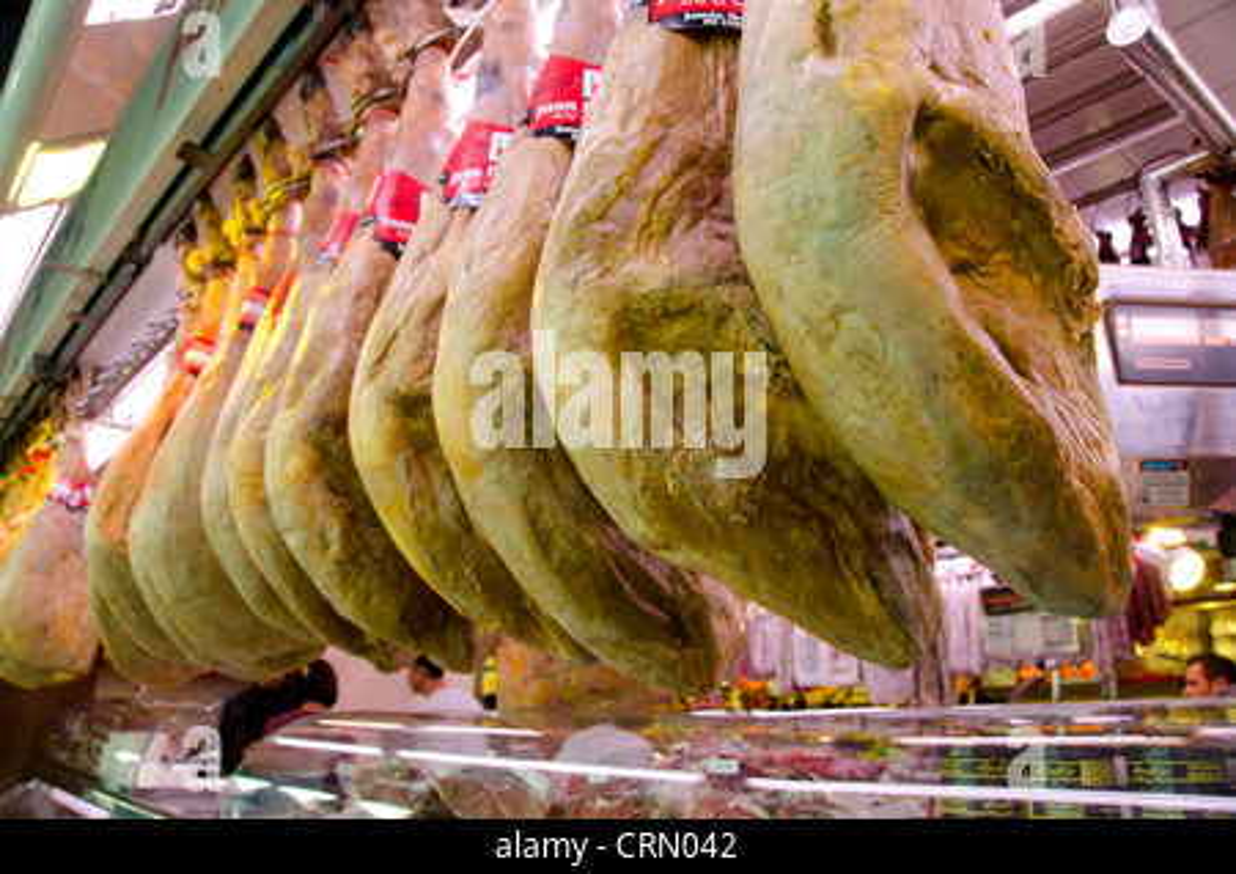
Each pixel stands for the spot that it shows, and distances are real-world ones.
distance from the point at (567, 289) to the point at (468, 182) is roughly 0.35 meters
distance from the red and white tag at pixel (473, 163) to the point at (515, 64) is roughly 0.16 meters
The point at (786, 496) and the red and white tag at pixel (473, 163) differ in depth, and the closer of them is the point at (786, 496).
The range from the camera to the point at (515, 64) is 1.32 meters.
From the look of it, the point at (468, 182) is 1.20 meters from the camera.
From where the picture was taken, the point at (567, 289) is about 0.90 meters away.
